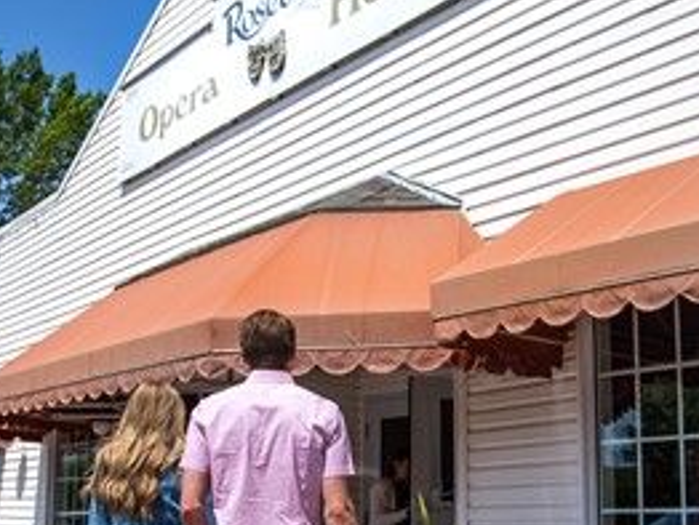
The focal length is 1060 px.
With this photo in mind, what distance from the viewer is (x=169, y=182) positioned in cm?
1080

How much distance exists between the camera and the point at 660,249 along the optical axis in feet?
14.3

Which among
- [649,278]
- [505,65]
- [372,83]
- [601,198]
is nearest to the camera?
[649,278]

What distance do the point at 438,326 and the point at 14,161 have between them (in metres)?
26.1

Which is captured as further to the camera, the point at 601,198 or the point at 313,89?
the point at 313,89

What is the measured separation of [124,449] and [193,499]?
0.81m

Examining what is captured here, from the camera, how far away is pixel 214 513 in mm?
3865

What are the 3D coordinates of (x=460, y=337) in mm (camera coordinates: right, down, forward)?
(582, 393, 5476)

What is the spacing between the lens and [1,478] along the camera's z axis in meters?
13.8

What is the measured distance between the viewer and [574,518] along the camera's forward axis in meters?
5.82

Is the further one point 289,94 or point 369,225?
point 289,94

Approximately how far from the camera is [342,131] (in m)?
8.42

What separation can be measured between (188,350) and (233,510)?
8.87 feet

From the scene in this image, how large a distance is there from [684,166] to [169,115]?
6.57m

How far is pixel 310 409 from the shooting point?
3824mm

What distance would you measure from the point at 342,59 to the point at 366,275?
2766 millimetres

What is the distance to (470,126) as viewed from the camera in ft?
23.3

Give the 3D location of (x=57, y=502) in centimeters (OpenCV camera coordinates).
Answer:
(-345, 286, 1259)

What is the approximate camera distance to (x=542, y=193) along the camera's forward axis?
6417 mm

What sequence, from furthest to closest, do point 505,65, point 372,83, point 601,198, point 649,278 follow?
point 372,83, point 505,65, point 601,198, point 649,278

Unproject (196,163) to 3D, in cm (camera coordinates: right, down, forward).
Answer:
(-144, -92, 1034)

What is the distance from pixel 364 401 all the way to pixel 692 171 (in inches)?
201
